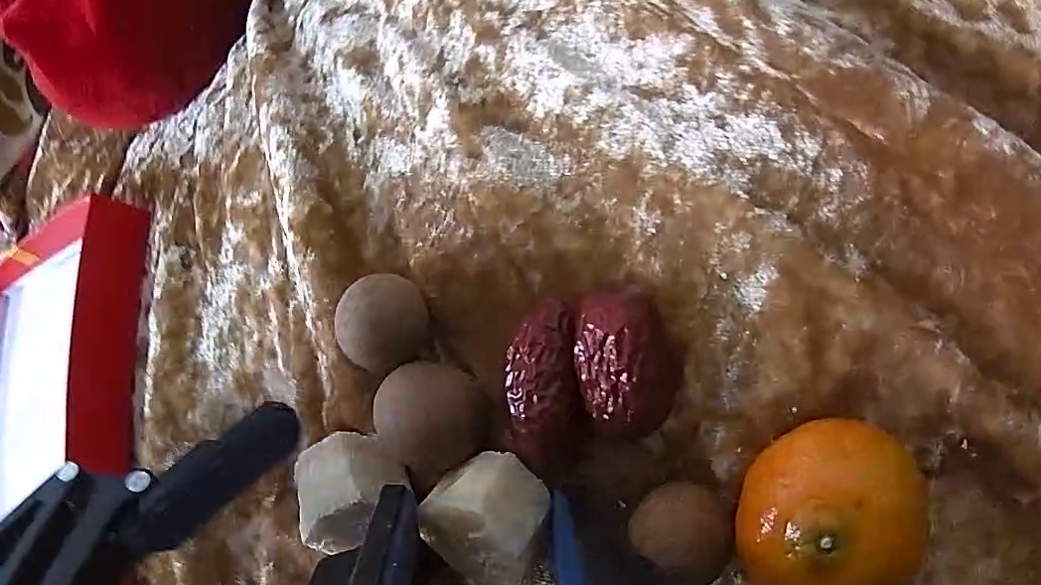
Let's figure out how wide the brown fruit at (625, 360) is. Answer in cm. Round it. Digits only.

2

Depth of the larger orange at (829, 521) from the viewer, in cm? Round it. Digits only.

8

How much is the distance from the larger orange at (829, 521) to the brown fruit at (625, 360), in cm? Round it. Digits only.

4

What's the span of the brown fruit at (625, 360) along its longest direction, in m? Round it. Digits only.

0.03

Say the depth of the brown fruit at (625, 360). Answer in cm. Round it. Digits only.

10

